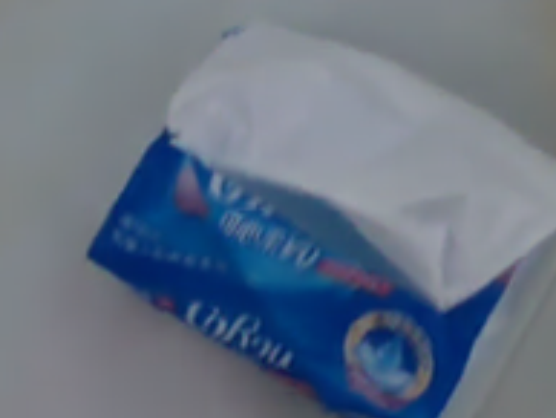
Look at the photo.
Comparing how far the spot at (x=280, y=226) and the spot at (x=76, y=82) are from the camera, the farther is the spot at (x=76, y=82).
Relative to the camera, the spot at (x=419, y=7) sits at a depth of 0.465 m.
The spot at (x=76, y=82) and the spot at (x=24, y=183) are 0.043 m apart.
